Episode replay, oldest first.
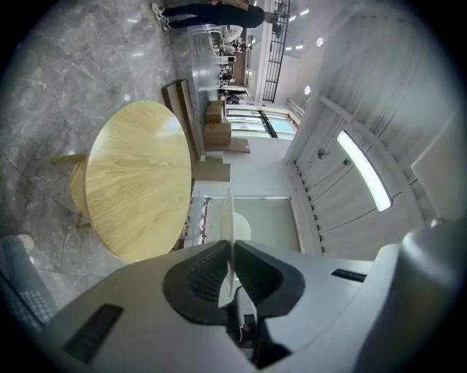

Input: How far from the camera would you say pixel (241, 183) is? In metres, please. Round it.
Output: Close to 2.6 metres.
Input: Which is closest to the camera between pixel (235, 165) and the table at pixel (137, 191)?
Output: It looks like the table at pixel (137, 191) is nearer.
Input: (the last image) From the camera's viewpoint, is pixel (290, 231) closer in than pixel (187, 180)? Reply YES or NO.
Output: NO
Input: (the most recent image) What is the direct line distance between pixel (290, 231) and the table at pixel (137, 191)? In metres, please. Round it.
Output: The distance is about 2.7 metres.
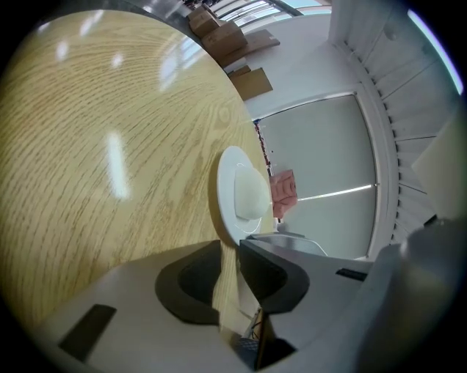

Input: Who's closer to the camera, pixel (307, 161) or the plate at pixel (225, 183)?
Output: Looks like the plate at pixel (225, 183).
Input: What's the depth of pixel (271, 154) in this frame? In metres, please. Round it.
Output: It's roughly 1.9 metres from the lens.
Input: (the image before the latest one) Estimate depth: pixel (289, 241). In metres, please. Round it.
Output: Its depth is about 2.1 metres.
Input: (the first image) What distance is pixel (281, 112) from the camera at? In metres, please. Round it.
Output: Roughly 5.6 metres from the viewpoint.
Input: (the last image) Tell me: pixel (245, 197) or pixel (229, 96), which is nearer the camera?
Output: It's pixel (245, 197).
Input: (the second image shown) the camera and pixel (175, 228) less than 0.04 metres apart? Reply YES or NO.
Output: NO
